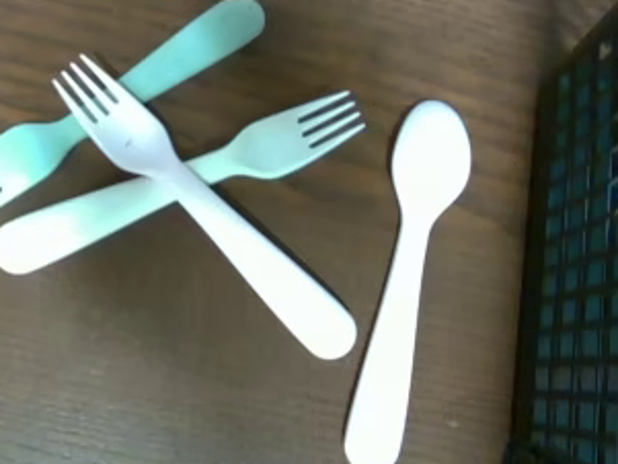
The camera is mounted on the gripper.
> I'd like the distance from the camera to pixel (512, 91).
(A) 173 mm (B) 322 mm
(B) 322 mm
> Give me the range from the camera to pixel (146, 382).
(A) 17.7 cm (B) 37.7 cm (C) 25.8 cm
(C) 25.8 cm
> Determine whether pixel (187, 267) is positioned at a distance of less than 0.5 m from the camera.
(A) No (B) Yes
(B) Yes
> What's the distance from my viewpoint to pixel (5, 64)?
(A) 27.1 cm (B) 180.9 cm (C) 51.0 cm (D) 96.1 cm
(A) 27.1 cm
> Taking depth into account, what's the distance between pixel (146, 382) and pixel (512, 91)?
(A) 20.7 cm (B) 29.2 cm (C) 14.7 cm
(A) 20.7 cm
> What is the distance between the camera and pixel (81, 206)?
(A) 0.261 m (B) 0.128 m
(A) 0.261 m
